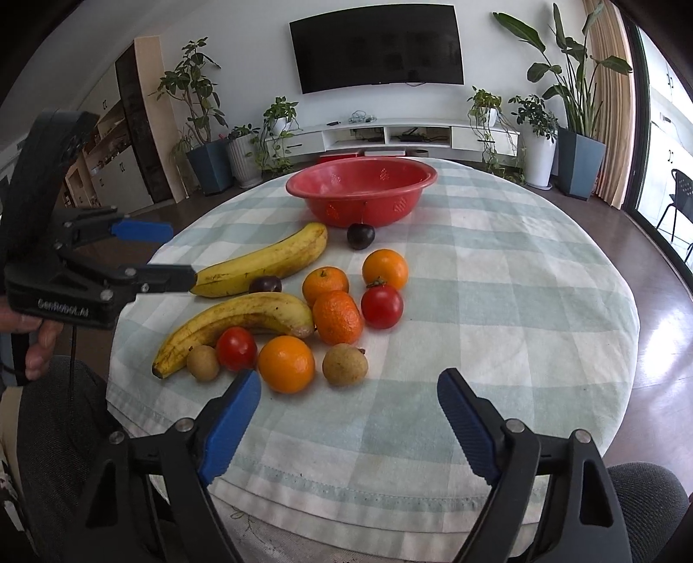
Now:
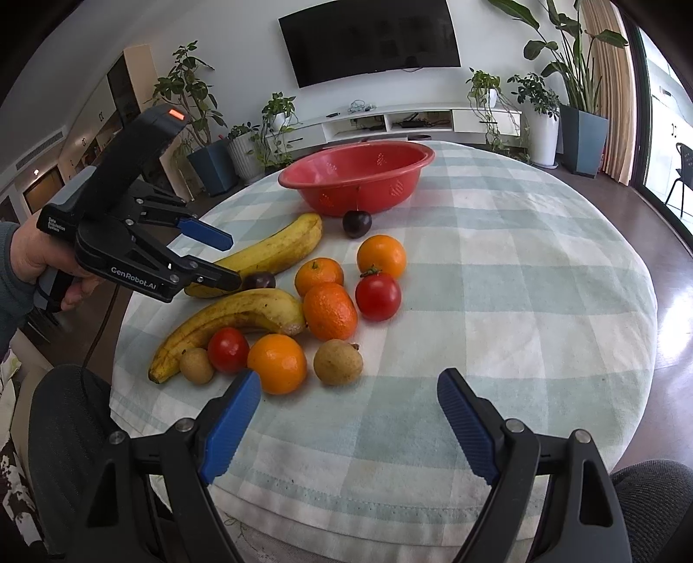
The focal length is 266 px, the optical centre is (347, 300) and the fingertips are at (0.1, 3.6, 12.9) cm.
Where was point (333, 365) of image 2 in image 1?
[342, 367]
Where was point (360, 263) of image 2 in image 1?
[365, 274]
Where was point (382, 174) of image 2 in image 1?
[387, 191]
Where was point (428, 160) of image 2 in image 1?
[431, 180]
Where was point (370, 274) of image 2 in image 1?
[376, 285]
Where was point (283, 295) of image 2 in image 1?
[293, 299]
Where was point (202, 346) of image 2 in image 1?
[209, 344]
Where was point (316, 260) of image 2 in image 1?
[324, 269]
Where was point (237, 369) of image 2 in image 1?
[243, 368]
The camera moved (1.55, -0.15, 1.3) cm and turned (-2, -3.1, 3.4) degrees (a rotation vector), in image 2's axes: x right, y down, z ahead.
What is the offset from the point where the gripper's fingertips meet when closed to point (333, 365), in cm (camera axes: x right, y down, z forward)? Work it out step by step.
Match in image 1: (342, 367)
Lens distortion: small
Without the rotation = (342, 367) rotated by (2, 3.1, -3.4) degrees = (360, 357)
Shift in x = 360 - 333 = 27 px
Pixels from centre = 360 - 347 = 13 px
Depth = (focal length * move right - pixels from centre * move ahead) / shift = (266 * 1.55 - 13 * 1.3) / 27 = (412.3 - 16.9) / 27 = 395.4 / 27 = 14.6 cm
Right of the camera = (x - centre x) * depth / focal length = (333 - 347) * 14.6 / 266 = -0.8 cm
Down from the camera = (y - centre y) * depth / focal length = (365 - 300) * 14.6 / 266 = 3.6 cm
From the fingertips = (right, down, depth) - fingertips = (-0.8, 3.6, 14.6) - (0.1, 3.6, 12.9) = (-0.9, 0.0, 1.7) cm
Between the fingers? no
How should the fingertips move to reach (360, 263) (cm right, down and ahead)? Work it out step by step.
Match in image 1: (365, 274)
Lens distortion: small
Without the rotation = (365, 274) rotated by (2, 3.1, -3.4) degrees = (378, 263)
Shift in x = 378 - 360 = 18 px
Pixels from centre = 378 - 347 = 31 px
Depth = (focal length * move right - pixels from centre * move ahead) / shift = (266 * 1.55 - 31 * 1.3) / 18 = (412.3 - 40.3) / 18 = 372 / 18 = 20.7 cm
Right of the camera = (x - centre x) * depth / focal length = (360 - 347) * 20.7 / 266 = 1.0 cm
Down from the camera = (y - centre y) * depth / focal length = (263 - 300) * 20.7 / 266 = -2.9 cm
From the fingertips = (right, down, depth) - fingertips = (1.0, -2.9, 20.7) - (0.1, 3.6, 12.9) = (0.9, -6.5, 7.8) cm
Between the fingers? no
